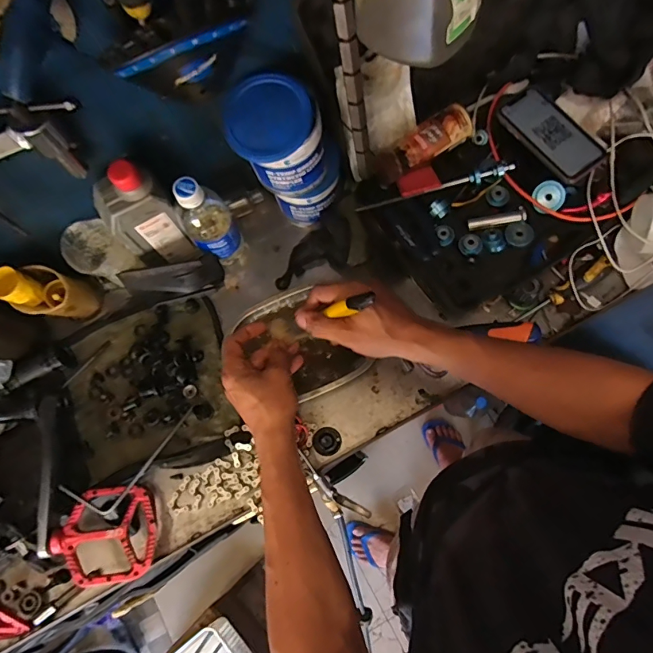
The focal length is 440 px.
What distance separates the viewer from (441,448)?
4.302 feet

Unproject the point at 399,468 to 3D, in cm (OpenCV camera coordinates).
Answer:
(25.0, 48.7, 143.4)

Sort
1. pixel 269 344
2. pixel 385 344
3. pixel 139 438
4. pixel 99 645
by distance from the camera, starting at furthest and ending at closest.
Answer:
pixel 99 645, pixel 139 438, pixel 269 344, pixel 385 344

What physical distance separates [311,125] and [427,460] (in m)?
1.20

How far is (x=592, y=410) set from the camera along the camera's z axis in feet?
1.22

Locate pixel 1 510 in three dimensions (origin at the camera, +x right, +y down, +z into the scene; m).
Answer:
(-0.413, 0.238, 0.583)

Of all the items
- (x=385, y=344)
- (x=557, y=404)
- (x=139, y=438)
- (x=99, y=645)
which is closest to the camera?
(x=557, y=404)

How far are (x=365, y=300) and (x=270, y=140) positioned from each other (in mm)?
231

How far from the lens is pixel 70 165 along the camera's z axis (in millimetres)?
512

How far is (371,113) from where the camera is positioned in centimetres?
59.4

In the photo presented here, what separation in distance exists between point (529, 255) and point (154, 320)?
0.56m

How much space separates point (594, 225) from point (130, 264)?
625mm

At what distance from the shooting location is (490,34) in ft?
2.06

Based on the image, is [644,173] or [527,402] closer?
[527,402]

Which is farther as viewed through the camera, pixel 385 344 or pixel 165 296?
pixel 165 296

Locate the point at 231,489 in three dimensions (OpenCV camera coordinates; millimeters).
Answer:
(-123, 216, 570)

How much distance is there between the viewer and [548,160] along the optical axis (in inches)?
22.73

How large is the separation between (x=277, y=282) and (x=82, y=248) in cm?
25.8

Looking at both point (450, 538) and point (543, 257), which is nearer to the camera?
point (450, 538)

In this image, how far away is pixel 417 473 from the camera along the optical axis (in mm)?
1433

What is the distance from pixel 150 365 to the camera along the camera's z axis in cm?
63.8

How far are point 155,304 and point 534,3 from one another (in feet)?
2.13

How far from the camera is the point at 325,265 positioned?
66.6cm
